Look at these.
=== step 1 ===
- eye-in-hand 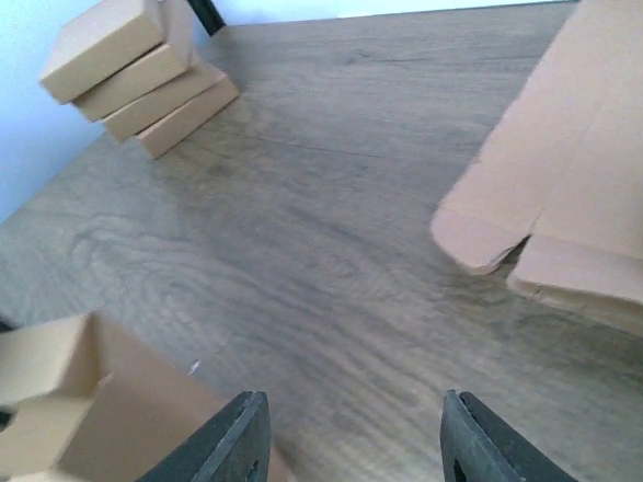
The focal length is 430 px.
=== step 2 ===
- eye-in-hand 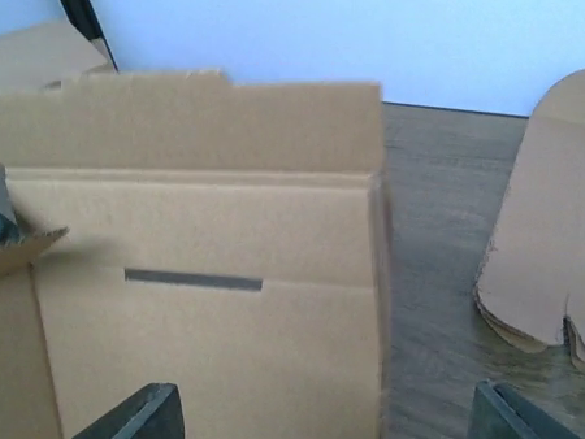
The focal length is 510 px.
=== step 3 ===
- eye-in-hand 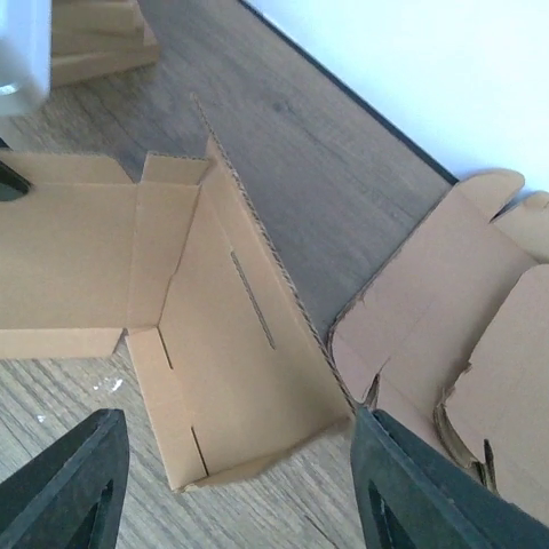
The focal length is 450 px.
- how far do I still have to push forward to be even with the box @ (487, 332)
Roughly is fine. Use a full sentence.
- Moving straight along its axis, the tool tip reaches the level of the box @ (487, 332) after 303 mm.
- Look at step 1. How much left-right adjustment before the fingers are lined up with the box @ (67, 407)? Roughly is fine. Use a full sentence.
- Lining my fingers up with the box @ (67, 407) takes a sideways move of 95 mm to the left.
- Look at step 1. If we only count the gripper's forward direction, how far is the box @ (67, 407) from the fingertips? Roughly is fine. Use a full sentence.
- Looking down the gripper's axis, the fingertips are behind the box @ (67, 407) by 33 mm.
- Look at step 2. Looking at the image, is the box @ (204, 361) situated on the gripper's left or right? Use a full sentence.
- With respect to the fingers, the box @ (204, 361) is located on the left.
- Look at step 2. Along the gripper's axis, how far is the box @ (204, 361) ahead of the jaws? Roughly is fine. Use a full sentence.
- Moving straight along its axis, the tool tip reaches the level of the box @ (204, 361) after 68 mm.
